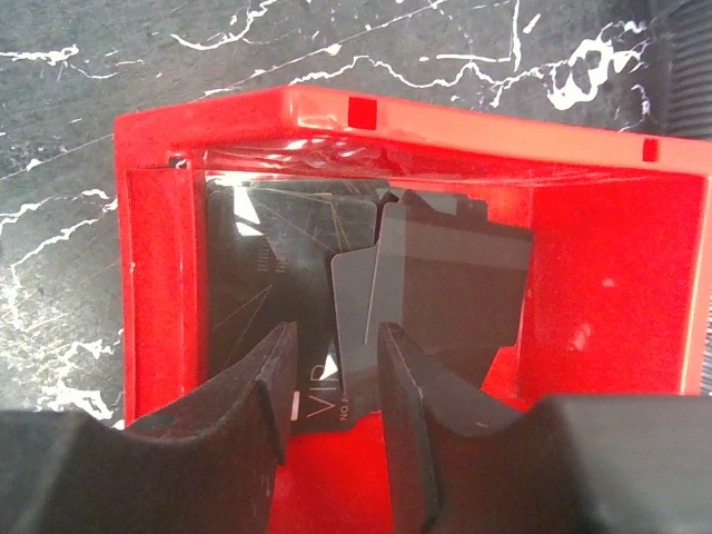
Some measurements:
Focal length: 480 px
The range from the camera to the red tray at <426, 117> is 11 centimeters.
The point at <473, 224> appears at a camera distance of 20 centimeters.
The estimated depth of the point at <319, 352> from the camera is 17 centimeters.
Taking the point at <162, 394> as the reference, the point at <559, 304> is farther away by 7 centimeters.
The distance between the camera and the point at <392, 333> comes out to 14 centimeters.
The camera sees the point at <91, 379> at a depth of 16 centimeters.
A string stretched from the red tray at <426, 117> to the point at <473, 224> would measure 10 centimeters.
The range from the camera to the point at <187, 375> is 14 centimeters.
